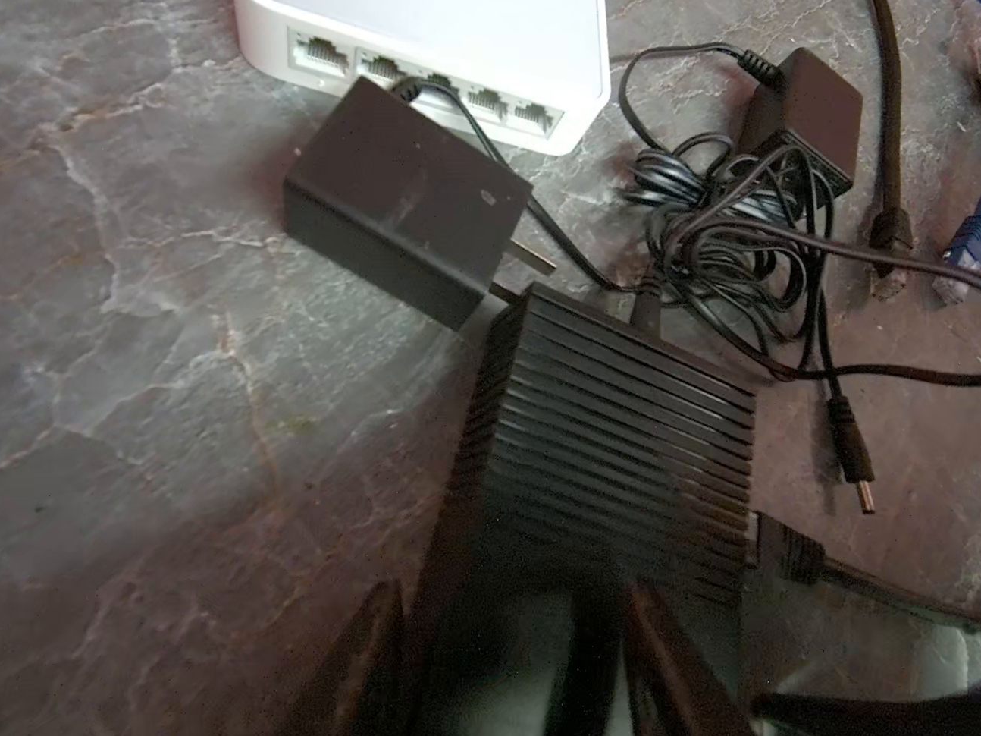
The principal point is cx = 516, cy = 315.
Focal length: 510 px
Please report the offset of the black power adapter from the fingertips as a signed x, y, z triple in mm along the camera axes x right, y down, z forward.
(-25, -74, 20)
